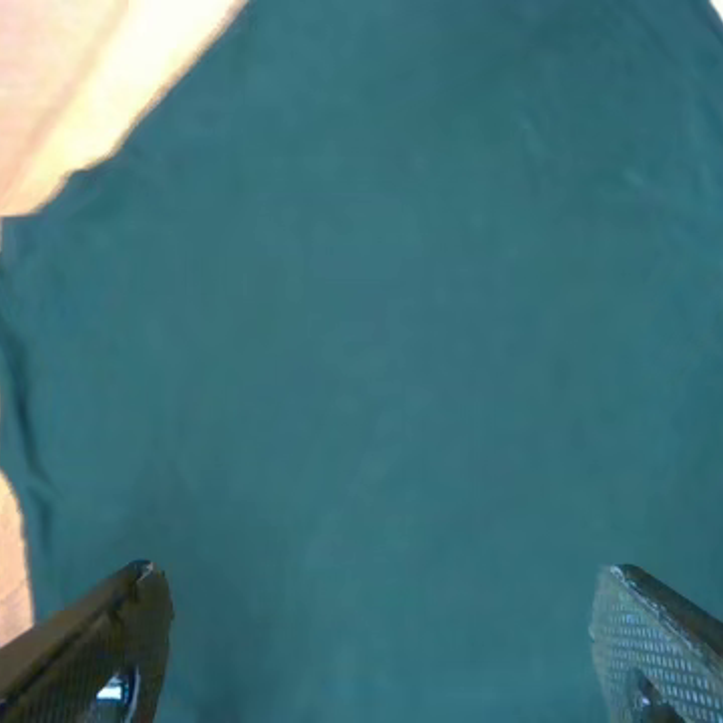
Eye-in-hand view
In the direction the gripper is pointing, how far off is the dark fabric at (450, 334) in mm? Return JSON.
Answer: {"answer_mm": 243}
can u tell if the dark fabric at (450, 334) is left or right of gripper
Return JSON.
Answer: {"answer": "right"}
